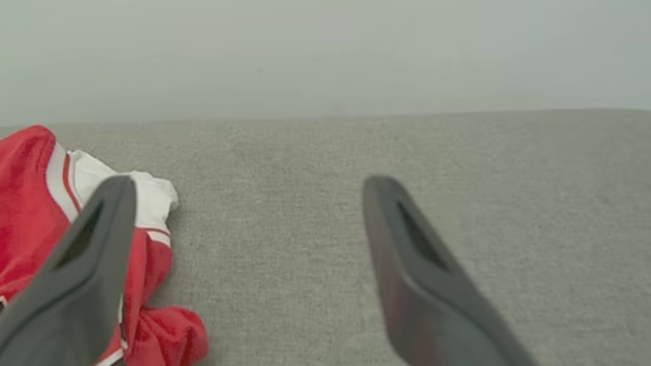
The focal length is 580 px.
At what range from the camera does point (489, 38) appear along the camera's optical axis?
0.639 m

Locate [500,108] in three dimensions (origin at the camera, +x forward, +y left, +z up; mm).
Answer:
(686, -199, 87)

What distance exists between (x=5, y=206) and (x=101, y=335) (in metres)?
0.233

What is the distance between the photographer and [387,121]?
19.09 inches

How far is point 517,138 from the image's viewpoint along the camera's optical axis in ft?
1.479

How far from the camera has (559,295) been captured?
1.026ft

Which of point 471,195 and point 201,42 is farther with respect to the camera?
point 201,42

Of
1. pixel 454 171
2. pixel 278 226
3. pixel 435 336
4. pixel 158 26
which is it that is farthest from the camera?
pixel 158 26

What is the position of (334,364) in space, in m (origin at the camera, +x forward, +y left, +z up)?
(0.271, -0.004, -0.084)

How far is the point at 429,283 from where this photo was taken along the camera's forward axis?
86 mm

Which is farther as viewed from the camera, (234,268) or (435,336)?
(234,268)

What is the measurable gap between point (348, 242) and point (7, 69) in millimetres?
536

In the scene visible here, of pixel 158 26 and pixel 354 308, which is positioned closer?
pixel 354 308

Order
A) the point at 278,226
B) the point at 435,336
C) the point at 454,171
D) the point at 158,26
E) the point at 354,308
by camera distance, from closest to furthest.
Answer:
the point at 435,336
the point at 354,308
the point at 278,226
the point at 454,171
the point at 158,26

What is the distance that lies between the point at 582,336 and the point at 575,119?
243 mm

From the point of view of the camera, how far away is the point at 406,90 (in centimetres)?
67.3

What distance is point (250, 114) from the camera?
2.254 feet

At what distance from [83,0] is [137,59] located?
88 mm

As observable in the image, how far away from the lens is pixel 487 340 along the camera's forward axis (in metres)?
0.078

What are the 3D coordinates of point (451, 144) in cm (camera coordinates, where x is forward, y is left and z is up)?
(44.2, -9.3, 3.0)

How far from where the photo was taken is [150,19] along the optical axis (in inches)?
24.34

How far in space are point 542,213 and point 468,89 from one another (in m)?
0.330

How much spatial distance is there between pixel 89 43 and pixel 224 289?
0.453 metres
